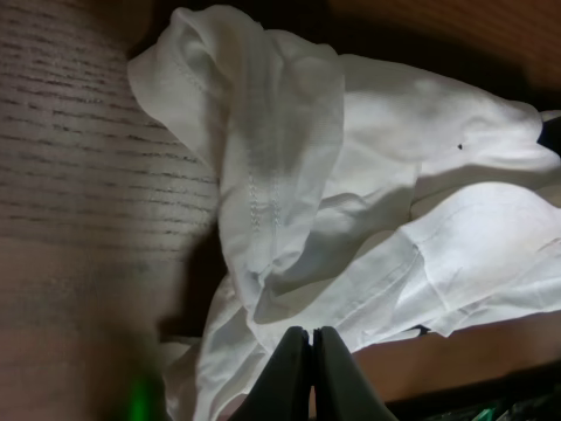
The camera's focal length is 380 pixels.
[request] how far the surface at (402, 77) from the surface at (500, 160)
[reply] Approx. 7.1 cm
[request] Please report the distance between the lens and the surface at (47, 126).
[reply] Approx. 12.8 cm
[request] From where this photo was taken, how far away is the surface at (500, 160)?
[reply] Approx. 16.3 cm
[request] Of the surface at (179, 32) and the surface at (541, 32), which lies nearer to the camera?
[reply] The surface at (179, 32)
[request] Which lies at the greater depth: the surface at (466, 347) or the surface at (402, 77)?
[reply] The surface at (466, 347)
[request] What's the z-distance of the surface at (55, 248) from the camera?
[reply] Approx. 15.6 cm
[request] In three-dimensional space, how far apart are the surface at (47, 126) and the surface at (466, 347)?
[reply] Approx. 36.5 cm
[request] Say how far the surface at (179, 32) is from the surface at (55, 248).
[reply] Approx. 10.0 cm
